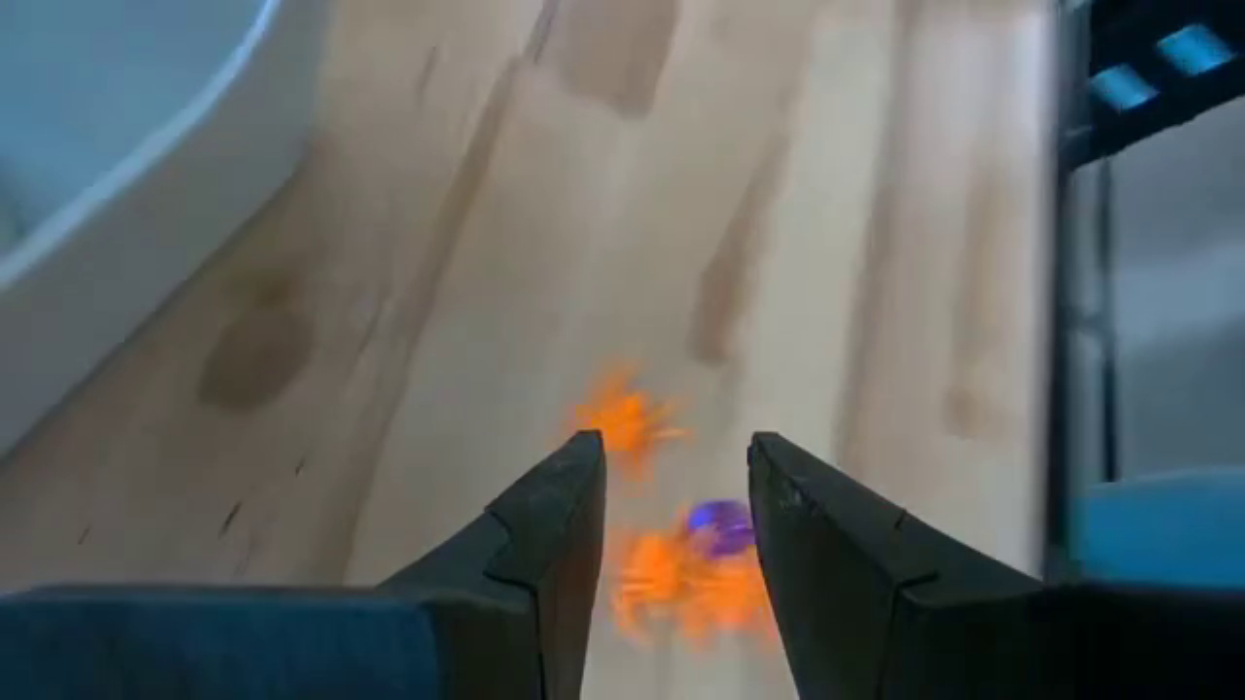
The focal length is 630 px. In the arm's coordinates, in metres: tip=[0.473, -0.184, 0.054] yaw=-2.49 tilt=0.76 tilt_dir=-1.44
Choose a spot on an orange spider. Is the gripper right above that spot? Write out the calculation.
Orange spider: at (625, 415)
Spot straight below the gripper: (571, 491)
Offset right in the image ≈ 0.014 m
Offset up in the image ≈ 0.020 m
Image right, in the arm's axes = (cos(yaw), sin(yaw)) = (cos(-2.49), sin(-2.49)) = (-0.795, -0.606)
Image up, in the arm's axes = (-sin(yaw), cos(yaw)) = (0.606, -0.795)
Move = offset right × image right + offset up × image up = 0.014 × (-0.795, -0.606) + 0.020 × (0.606, -0.795) = (0.001, -0.024) m
Target = tip + move = (0.473, -0.184) + (0.001, -0.024) = (0.474, -0.208) m
Length of the move = √(0.001² + (-0.024)²) = 0.024 m
Lined up (within 0.02 m)? 0.024 ≥ 0.02, so no
